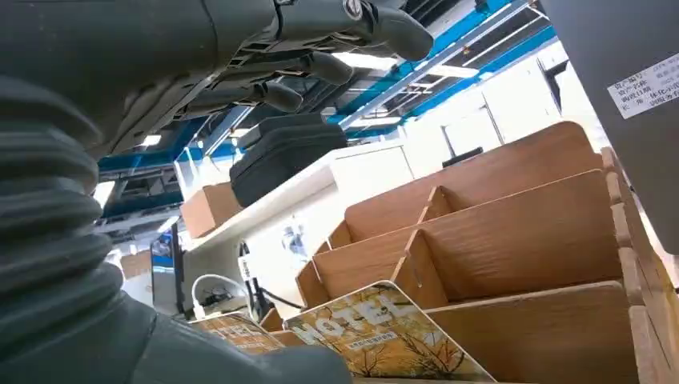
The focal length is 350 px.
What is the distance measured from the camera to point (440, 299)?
208 mm

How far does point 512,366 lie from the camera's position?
5.21 inches

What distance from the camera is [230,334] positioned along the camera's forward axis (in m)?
0.162

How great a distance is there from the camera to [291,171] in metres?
0.720

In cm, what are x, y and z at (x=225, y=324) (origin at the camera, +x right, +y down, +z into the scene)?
(-5.1, 5.9, 15.6)

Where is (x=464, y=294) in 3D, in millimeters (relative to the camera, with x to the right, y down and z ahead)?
(76, 61, 209)

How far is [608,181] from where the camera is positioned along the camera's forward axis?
144mm

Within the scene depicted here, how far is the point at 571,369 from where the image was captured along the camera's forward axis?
12.2 centimetres

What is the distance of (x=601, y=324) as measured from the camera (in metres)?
0.112

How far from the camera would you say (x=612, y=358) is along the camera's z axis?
11.4 cm

